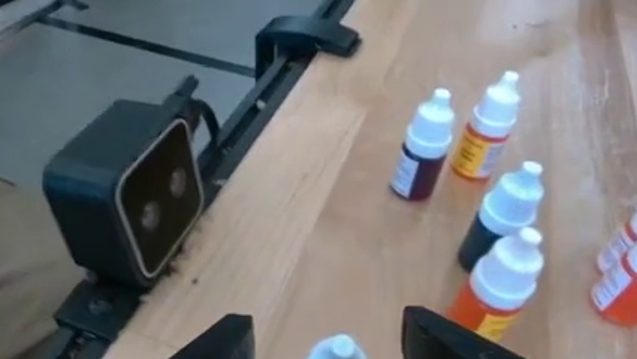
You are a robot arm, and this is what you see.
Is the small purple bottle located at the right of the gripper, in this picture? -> Yes.
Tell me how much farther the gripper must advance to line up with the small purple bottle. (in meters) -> 0.096
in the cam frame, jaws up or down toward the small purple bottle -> up
